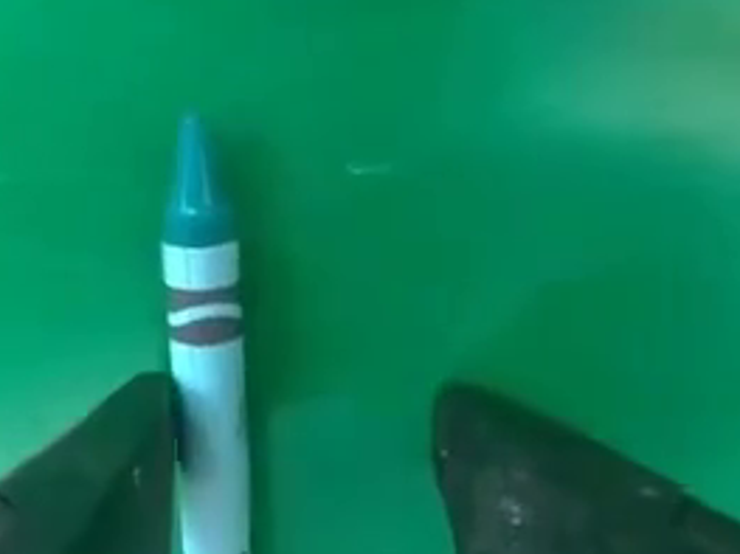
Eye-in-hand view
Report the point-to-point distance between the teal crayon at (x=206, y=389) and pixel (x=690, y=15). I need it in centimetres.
The distance is about 6.1 cm.
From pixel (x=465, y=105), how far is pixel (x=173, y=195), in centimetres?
Looks like 3.1 cm.
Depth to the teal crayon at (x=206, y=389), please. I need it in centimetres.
The teal crayon at (x=206, y=389) sits about 9.7 cm away.
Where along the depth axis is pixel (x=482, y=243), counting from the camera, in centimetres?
The depth is 9.8 cm.
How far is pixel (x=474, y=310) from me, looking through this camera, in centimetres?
Approximately 10.0 cm.
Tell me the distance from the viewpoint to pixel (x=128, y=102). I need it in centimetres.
9.5 cm from the camera.
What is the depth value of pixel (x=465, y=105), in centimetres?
Approximately 9.4 cm.
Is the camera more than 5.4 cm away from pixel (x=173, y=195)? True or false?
true
